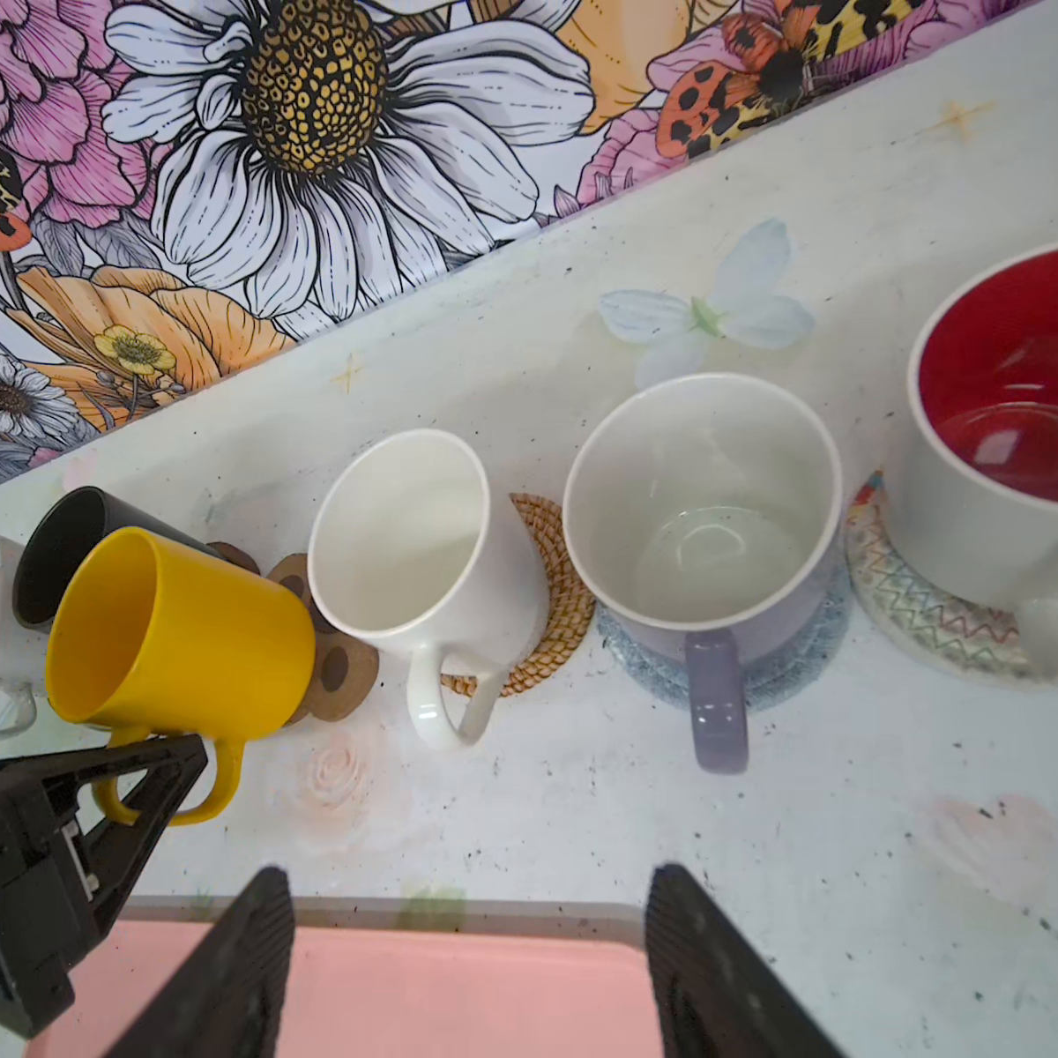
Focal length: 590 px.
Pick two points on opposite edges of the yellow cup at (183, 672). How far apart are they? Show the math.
Real size ≈ 11.6 cm
Edges: (67, 587), (268, 735)
Size in pixels = sqrt((268 - 67)^2 + (735 - 587)^2) = 250 px
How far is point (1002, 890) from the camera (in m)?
0.19
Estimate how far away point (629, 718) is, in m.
0.27
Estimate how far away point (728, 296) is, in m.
0.32
